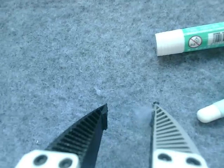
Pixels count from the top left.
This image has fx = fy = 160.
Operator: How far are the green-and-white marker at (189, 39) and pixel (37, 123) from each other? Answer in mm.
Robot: About 163 millimeters, straight-line.
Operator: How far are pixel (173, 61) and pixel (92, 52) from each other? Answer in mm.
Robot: About 78 millimeters, straight-line.
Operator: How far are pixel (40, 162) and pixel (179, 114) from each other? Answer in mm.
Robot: About 109 millimeters, straight-line.
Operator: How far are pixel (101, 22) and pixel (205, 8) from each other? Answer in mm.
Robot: About 96 millimeters, straight-line.
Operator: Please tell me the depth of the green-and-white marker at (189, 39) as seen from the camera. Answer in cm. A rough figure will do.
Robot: It's about 13 centimeters away.
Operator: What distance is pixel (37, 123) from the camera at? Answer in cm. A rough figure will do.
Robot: Looks like 17 centimeters.
